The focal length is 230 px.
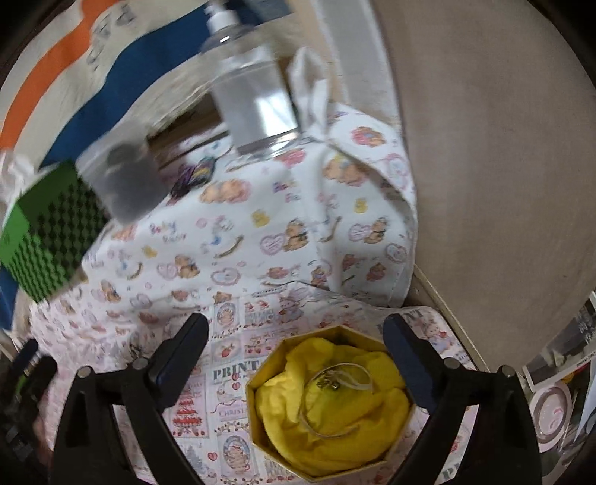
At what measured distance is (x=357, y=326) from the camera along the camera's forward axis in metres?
0.210

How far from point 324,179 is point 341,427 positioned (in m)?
0.207

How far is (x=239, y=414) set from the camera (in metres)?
0.161

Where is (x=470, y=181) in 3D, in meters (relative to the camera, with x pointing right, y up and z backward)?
(0.122, 0.050, -0.121)

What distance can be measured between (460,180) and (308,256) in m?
0.178

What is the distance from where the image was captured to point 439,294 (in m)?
0.213

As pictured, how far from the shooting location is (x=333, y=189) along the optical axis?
20.8 centimetres

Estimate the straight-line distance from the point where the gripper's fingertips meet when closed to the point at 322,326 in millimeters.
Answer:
106

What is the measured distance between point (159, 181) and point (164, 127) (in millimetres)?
68

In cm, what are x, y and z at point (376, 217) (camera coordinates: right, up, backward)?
(9.0, 3.8, -24.4)

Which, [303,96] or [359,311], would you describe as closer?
[303,96]

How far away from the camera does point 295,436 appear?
0.422ft

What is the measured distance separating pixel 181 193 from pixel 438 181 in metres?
0.240

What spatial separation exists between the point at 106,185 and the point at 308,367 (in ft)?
0.884

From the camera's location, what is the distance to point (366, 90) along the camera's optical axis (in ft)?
0.664

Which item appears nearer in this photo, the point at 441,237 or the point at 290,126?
the point at 441,237

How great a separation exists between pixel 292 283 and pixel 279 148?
0.156 meters

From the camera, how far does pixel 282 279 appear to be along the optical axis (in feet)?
0.887

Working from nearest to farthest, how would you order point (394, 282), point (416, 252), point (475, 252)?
point (475, 252) < point (416, 252) < point (394, 282)

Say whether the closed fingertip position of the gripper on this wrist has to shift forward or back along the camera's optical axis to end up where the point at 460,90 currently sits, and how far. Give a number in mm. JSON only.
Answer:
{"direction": "back", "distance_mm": 41}

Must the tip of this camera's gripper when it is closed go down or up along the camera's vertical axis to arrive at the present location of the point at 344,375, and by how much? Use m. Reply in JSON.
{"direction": "down", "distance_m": 0.065}

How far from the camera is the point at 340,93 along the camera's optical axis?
0.249 m

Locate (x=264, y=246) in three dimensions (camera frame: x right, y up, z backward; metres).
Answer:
(-0.033, 0.006, -0.235)

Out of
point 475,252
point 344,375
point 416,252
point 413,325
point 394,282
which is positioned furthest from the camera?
point 394,282

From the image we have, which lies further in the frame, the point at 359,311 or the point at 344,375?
the point at 359,311

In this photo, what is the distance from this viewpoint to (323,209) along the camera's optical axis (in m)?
0.207

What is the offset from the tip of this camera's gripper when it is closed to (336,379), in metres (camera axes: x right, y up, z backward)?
(0.032, -0.068, -0.035)
